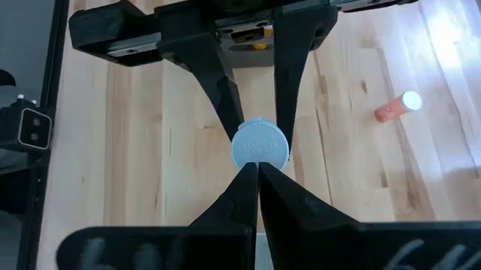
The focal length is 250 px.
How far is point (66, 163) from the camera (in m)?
0.31
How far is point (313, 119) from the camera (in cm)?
35.4
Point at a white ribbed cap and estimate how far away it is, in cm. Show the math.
Location: (259, 145)
Opposite edges: (231, 143), (287, 144)
Apparent size = √((287 − 231)² + (144 − 143)²) = 56 px
True size ≈ 2.5 cm
Distance from the camera = focal length × true size ÷ apparent size = 250 × 2.5 ÷ 56 = 11.2 cm
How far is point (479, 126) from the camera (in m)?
0.37
